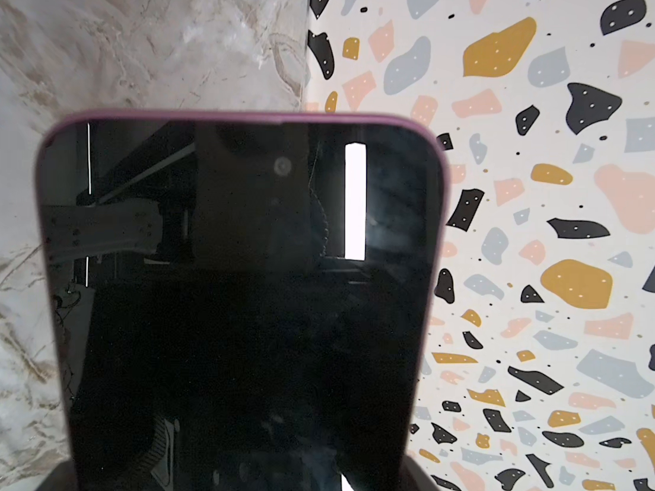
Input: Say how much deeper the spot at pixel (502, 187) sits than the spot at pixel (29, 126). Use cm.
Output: ~30.5 cm
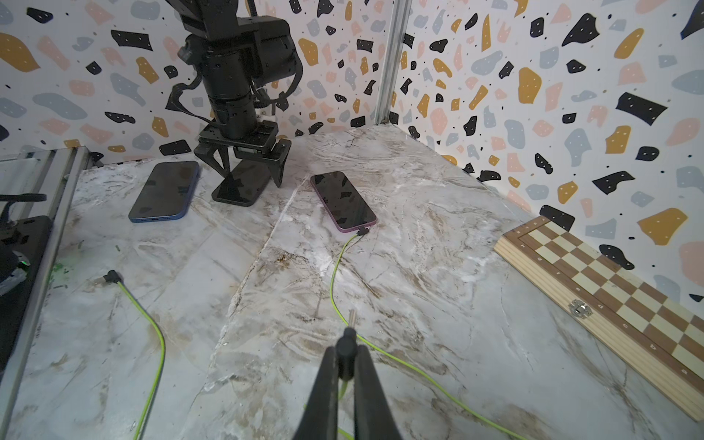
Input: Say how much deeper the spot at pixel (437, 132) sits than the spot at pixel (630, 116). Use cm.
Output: ~28.7 cm
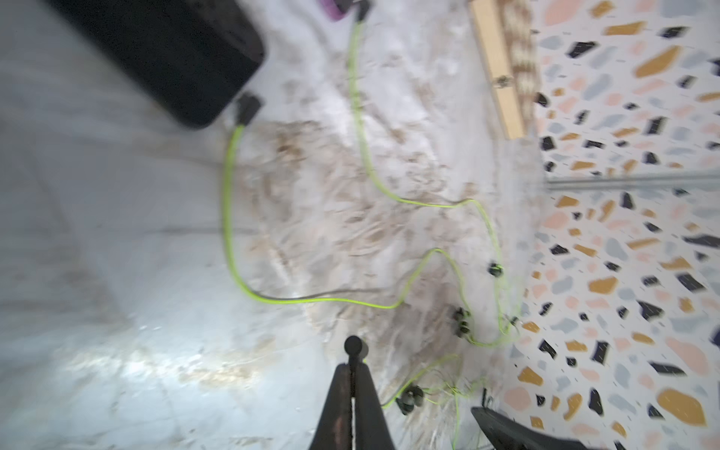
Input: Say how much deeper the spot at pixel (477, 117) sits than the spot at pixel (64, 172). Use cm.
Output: ~26.6 cm
